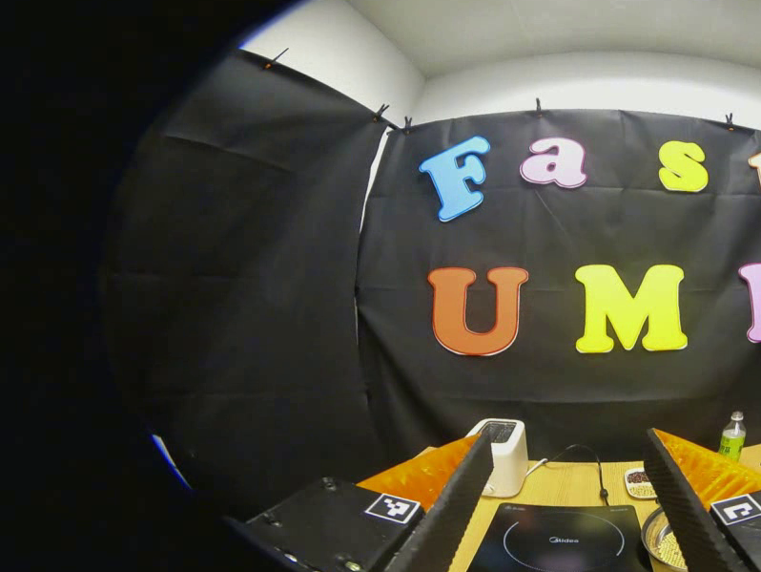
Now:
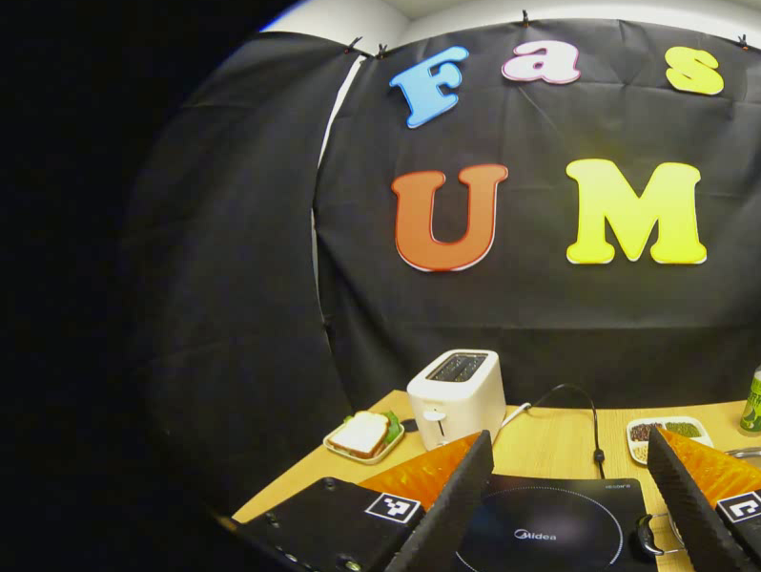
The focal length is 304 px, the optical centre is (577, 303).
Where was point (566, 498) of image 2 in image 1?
[584, 521]
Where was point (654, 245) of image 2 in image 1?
[645, 337]
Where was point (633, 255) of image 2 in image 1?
[628, 345]
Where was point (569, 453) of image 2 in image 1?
[580, 492]
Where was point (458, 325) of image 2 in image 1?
[487, 398]
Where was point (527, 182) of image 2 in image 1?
[544, 285]
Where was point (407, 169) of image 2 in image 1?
[441, 263]
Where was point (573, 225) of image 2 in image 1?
[581, 322]
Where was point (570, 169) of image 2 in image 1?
[578, 274]
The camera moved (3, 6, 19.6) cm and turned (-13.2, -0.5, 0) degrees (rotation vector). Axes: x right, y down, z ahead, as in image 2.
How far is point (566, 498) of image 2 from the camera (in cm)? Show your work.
Same point in image 1: (584, 521)
Lens distortion: too large to triangulate
Depth ≈ 31.5 cm
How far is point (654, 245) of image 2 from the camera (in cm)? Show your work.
Same point in image 1: (645, 337)
Lens distortion: too large to triangulate
Depth ≈ 71.8 cm
